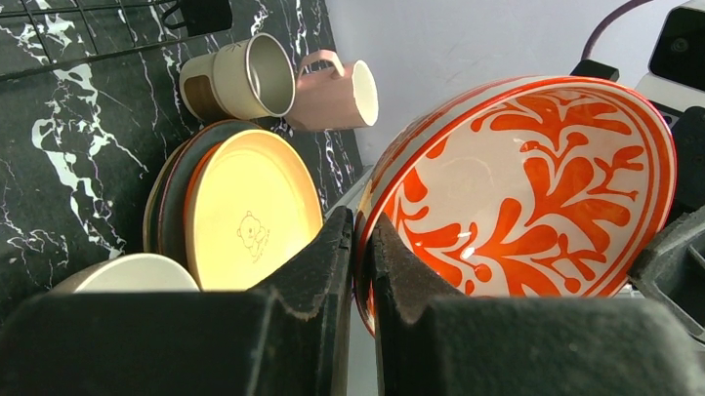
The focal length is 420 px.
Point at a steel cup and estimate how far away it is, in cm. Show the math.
Position in the image: (239, 79)
Edges: (179, 83), (294, 73)
Apparent span = √((294 - 179)² + (83 - 73)²) = 115 px
Actual span ≈ 10.8 cm
Depth = focal length × actual span / apparent span = 420 × 10.8 / 115 = 39.4 cm
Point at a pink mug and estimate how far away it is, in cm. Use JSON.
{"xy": [338, 94], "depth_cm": 50.8}
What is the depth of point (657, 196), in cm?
15.4
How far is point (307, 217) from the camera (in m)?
0.475
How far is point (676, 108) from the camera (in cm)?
23.3
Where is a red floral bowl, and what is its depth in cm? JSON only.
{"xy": [529, 191], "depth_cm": 17.2}
